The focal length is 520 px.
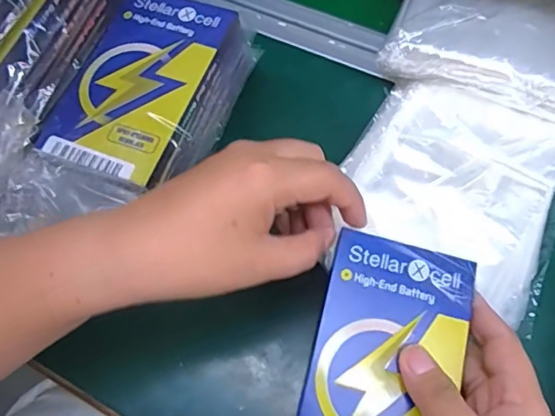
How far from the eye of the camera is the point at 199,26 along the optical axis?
33.3cm

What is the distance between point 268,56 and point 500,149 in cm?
18.9

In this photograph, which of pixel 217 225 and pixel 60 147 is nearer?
pixel 217 225

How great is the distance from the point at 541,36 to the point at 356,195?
0.665ft

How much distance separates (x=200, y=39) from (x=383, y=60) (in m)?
0.131

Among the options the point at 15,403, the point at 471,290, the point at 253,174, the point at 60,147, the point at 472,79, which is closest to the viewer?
the point at 253,174

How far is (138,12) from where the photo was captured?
34.1 centimetres

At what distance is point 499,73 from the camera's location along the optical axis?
0.342 metres

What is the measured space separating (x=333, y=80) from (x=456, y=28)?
98 millimetres

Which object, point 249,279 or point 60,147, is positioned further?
point 60,147

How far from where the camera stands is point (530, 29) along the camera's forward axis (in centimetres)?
35.5

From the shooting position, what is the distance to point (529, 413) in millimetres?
225

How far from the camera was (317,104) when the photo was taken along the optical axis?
0.387m

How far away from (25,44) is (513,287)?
0.311m

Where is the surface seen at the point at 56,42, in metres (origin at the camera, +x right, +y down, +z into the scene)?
(-0.131, -0.098, 0.306)

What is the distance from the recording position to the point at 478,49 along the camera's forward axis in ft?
1.141

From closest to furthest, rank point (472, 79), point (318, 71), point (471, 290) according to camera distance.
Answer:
1. point (471, 290)
2. point (472, 79)
3. point (318, 71)

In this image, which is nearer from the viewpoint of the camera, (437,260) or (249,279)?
(249,279)

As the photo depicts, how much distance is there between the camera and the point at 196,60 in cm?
31.9

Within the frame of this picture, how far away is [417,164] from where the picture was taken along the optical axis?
1.135ft

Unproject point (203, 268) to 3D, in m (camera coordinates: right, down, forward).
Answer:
(-0.034, 0.028, 0.245)

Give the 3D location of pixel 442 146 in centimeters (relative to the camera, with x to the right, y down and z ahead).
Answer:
(11.4, -4.3, 35.1)
